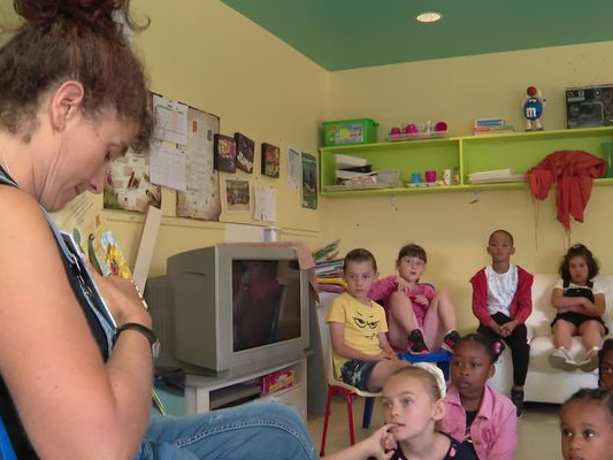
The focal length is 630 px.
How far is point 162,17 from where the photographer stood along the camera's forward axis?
3047 millimetres

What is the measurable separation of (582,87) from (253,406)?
13.4 ft

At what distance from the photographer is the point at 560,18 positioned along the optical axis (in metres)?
4.00

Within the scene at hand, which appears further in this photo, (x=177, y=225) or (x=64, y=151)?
(x=177, y=225)

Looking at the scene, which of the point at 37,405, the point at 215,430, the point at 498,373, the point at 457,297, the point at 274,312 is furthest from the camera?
the point at 457,297

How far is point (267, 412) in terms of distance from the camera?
991 millimetres

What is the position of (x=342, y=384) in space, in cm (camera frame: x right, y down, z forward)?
(16, 72, 293)

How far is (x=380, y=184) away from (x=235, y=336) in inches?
88.5

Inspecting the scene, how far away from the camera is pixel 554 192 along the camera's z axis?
14.6ft

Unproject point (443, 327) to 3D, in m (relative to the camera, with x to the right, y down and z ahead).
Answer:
(0.81, 0.58, 3.79)

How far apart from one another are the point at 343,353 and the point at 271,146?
5.12ft

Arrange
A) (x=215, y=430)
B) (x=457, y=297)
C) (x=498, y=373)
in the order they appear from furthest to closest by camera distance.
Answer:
(x=457, y=297) → (x=498, y=373) → (x=215, y=430)

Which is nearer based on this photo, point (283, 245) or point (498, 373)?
point (283, 245)

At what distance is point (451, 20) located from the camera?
13.0 ft

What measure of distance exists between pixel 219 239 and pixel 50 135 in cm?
273

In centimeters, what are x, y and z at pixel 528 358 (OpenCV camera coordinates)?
(130, 75, 375)

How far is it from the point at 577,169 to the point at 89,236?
11.3 feet

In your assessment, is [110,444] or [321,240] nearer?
[110,444]

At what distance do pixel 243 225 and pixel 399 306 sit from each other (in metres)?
1.01

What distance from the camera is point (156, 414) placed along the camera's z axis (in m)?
1.14

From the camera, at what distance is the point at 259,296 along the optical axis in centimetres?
287

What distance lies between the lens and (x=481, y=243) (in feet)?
15.2

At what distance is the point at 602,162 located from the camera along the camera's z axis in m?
4.23
